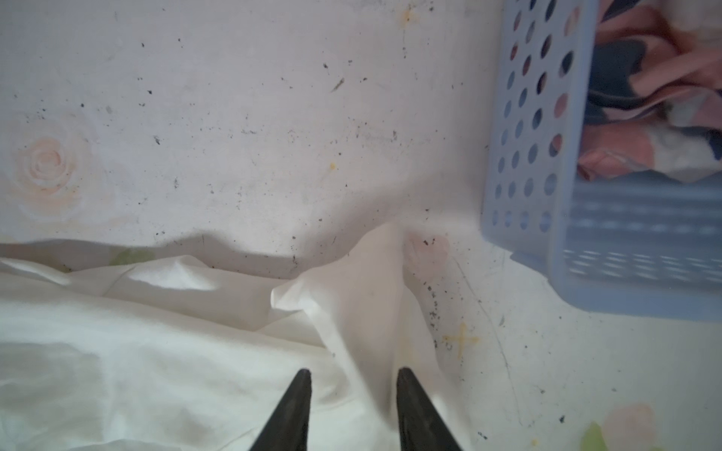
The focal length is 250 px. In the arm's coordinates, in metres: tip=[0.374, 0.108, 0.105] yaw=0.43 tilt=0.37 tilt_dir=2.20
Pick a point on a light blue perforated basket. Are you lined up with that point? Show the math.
Light blue perforated basket: at (527, 136)
Going straight down, the gripper lands at: (361, 296)
Offset right in the picture ≈ 0.082 m
Offset up in the picture ≈ 0.093 m
Picture right, in the arm's axes = (cos(yaw), sin(yaw)) = (cos(0.43), sin(0.43)) = (0.909, 0.417)
Picture up, in the arm's axes = (-sin(yaw), cos(yaw)) = (-0.417, 0.909)
Move = offset right · picture right + offset up · picture up = 0.082 · (0.909, 0.417) + 0.093 · (-0.417, 0.909) = (0.036, 0.119) m
Target = tip + move = (0.374, 0.108) + (0.036, 0.119) = (0.410, 0.227) m
Length of the move = √(0.036² + 0.119²) = 0.124 m
Lined up (within 0.02 m)? 0.124 ≥ 0.02, so no
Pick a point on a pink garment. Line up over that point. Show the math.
Pink garment: at (656, 78)
Going straight down, the gripper lands at: (361, 296)
Offset right in the picture ≈ 0.130 m
Offset up in the picture ≈ 0.114 m
Picture right, in the arm's axes = (cos(yaw), sin(yaw)) = (cos(0.43), sin(0.43)) = (0.909, 0.417)
Picture up, in the arm's axes = (-sin(yaw), cos(yaw)) = (-0.417, 0.909)
Move = offset right · picture right + offset up · picture up = 0.130 · (0.909, 0.417) + 0.114 · (-0.417, 0.909) = (0.071, 0.158) m
Target = tip + move = (0.374, 0.108) + (0.071, 0.158) = (0.445, 0.266) m
Length of the move = √(0.071² + 0.158²) = 0.173 m
Lined up before the move (within 0.02 m)? 0.173 ≥ 0.02, so no
